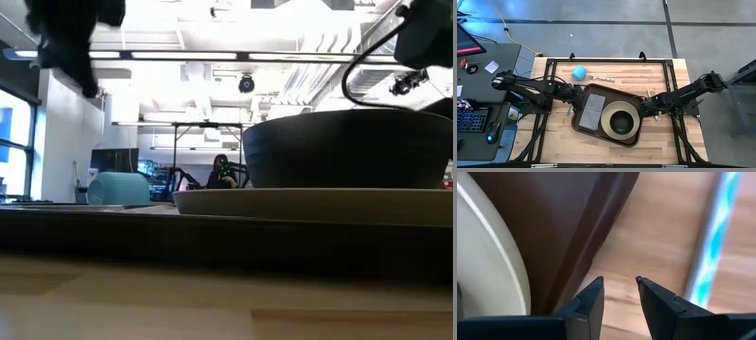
Q1. Distance between end-effector fingertips and the shiny strip located at (x=711, y=242)? A rough figure will do.
A1. I'd put it at 0.07 meters.

